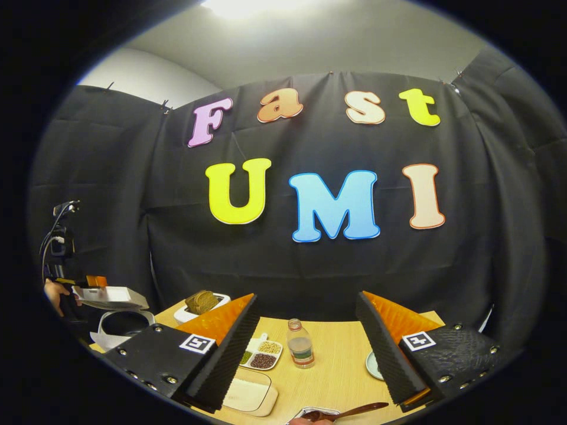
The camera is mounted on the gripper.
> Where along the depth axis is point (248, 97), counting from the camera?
82.8 cm.
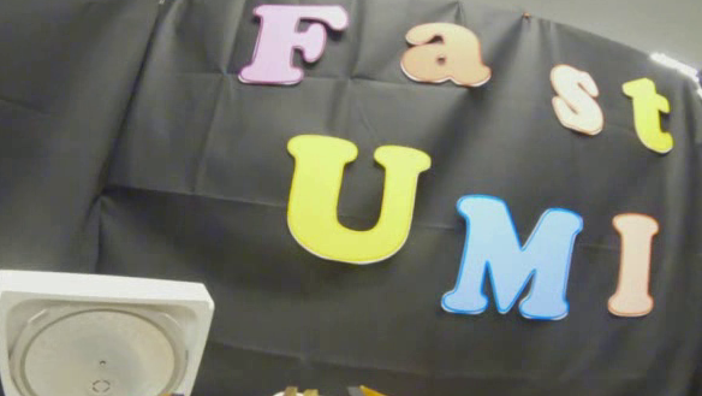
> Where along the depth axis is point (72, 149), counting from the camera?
77.1 cm.
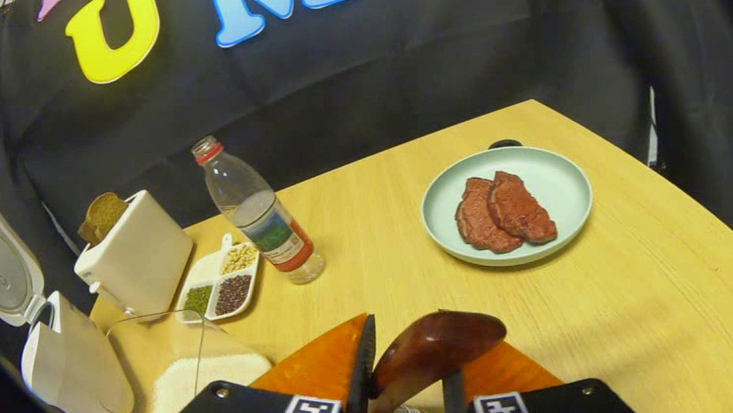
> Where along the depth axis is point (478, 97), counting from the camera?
59.8 cm.
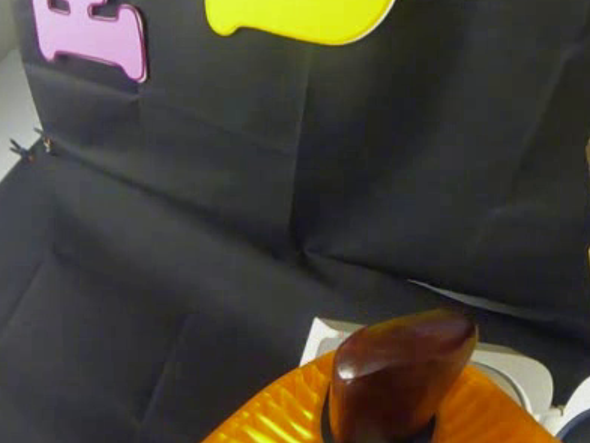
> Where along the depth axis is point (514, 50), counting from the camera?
51.7 cm.
